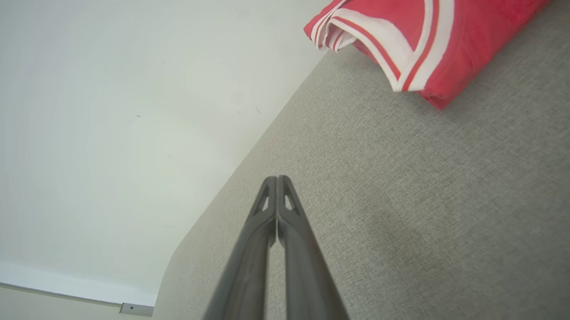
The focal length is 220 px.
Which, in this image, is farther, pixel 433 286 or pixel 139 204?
pixel 139 204

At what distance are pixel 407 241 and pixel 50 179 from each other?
2.970 ft

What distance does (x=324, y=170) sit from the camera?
0.249m

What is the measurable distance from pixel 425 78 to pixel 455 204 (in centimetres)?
8.2

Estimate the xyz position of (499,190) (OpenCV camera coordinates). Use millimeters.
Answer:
(124, 8, 122)

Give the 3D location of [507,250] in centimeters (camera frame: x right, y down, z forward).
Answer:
(11.8, 3.9, 11.0)

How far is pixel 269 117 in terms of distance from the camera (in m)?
0.587

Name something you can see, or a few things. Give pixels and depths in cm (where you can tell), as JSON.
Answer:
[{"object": "jersey", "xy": [414, 40], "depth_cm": 14.9}, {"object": "white baseboard", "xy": [67, 290]}]

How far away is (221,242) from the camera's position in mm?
381

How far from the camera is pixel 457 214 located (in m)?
0.133

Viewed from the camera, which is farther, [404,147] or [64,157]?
[64,157]

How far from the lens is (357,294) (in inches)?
6.31

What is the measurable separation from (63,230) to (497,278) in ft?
3.533

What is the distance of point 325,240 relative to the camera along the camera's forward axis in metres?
0.201

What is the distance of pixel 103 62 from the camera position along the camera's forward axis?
47.0cm

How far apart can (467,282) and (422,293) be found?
25mm

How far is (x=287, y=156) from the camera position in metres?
0.351
